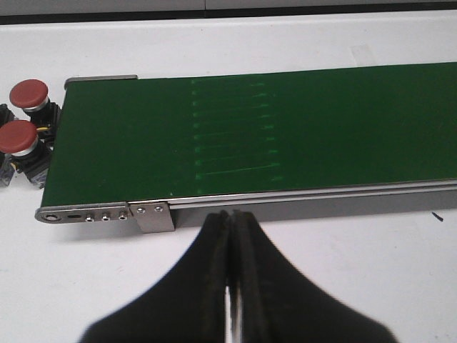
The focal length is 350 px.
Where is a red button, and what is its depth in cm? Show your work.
Location: (29, 93)
Edge pixels: (10, 93), (47, 93)
Span in the image = 47 - 10 = 37 px
Physical span ~ 3.7 cm
Distance = focal length * physical span / span in the image = 350 * 3.7 / 37 = 35.0 cm
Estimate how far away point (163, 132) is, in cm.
35.0
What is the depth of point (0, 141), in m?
0.333
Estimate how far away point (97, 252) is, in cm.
35.5
